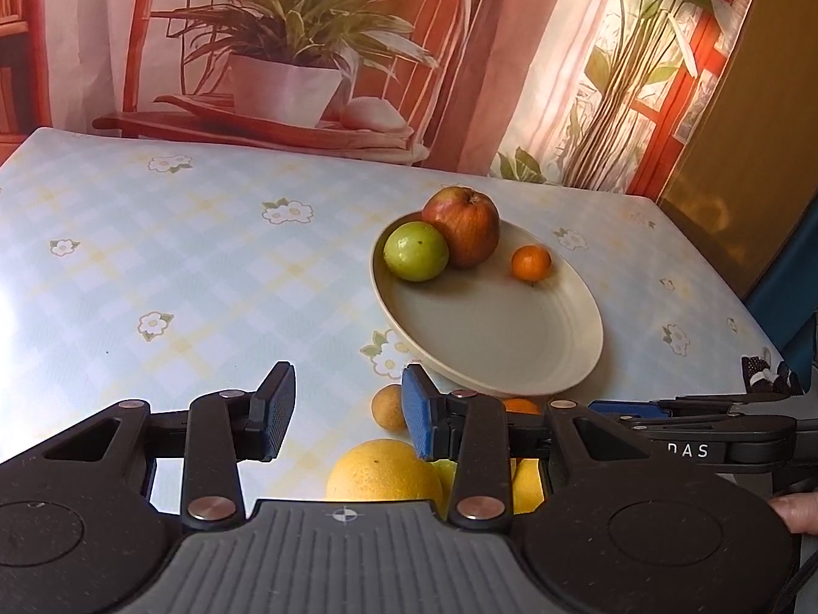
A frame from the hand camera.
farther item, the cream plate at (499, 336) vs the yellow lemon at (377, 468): the cream plate
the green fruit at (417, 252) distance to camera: 32.9 centimeters
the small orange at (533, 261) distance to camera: 36.5 centimeters
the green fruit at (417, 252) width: 4.7 centimeters
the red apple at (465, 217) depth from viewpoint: 34.6 centimeters
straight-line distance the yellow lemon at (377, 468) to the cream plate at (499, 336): 18.0 centimeters
